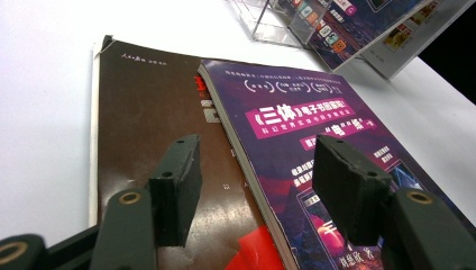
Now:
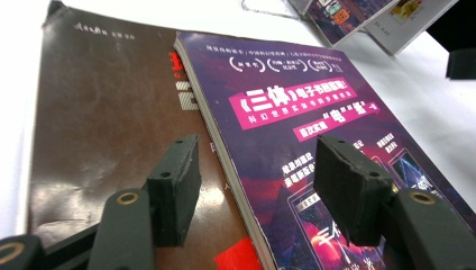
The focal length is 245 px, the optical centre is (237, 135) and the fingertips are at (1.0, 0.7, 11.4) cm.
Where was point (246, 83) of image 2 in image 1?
[259, 102]
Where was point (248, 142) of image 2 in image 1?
[262, 149]
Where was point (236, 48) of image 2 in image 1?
[249, 73]
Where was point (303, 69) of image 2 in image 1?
[307, 90]
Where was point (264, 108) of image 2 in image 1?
[274, 122]
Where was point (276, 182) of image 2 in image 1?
[287, 182]
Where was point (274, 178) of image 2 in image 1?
[285, 178]
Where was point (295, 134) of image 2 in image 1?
[301, 144]
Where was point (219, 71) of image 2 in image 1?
[236, 91]
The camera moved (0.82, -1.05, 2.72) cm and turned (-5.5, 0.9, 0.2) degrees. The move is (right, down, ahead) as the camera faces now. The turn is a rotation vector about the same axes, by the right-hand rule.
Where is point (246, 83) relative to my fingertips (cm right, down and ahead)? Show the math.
In image 1: (259, 102)
Lens distortion: small
Corrected for the turn = (259, 102) rotated by (5.5, -0.9, -0.2) degrees = (255, 78)
Parallax in x = 255 - 246 = 9 px, too small to triangulate
Estimated depth ≈ 16.3 cm
Right of the camera = (x - centre x) * depth / focal length = (246 - 237) * 16.3 / 245 = 0.6 cm
Down from the camera = (y - centre y) * depth / focal length = (83 - 135) * 16.3 / 245 = -3.5 cm
From the fingertips = (right, down, depth) - fingertips = (0.6, -3.5, 16.3) - (1.0, 0.7, 11.4) = (-0.4, -4.2, 4.9) cm
Between the fingers? no
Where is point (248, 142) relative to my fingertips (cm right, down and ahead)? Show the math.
In image 1: (262, 149)
Lens distortion: small
Corrected for the turn = (262, 149) rotated by (5.5, -0.9, -0.2) degrees = (258, 125)
Parallax in y = 125 - 142 = -17 px
Pixels from centre = 125 - 135 = -10 px
Depth = (focal length * move down - pixels from centre * move ahead) / parallax = (245 * (-1.05) - (-10) * 2.72) / (-17) = (-257.25 - (-27.2)) / (-17) = -230.05 / (-17) = 13.5 cm
Right of the camera = (x - centre x) * depth / focal length = (248 - 237) * 13.5 / 245 = 0.6 cm
Down from the camera = (y - centre y) * depth / focal length = (142 - 135) * 13.5 / 245 = 0.4 cm
From the fingertips = (right, down, depth) - fingertips = (0.6, 0.4, 13.5) - (1.0, 0.7, 11.4) = (-0.4, -0.3, 2.1) cm
Between the fingers? no
